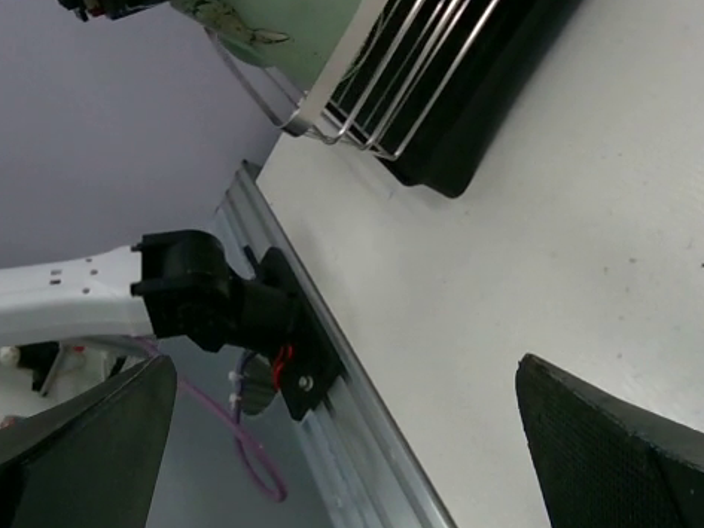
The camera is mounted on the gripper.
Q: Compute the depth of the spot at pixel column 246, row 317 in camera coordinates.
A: 510 millimeters
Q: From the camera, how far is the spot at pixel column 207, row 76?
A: 701 millimeters
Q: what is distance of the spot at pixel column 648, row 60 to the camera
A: 345 millimeters
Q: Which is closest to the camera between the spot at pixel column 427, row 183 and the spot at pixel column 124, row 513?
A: The spot at pixel column 124, row 513
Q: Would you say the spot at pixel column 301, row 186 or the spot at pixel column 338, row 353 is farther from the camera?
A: The spot at pixel column 301, row 186
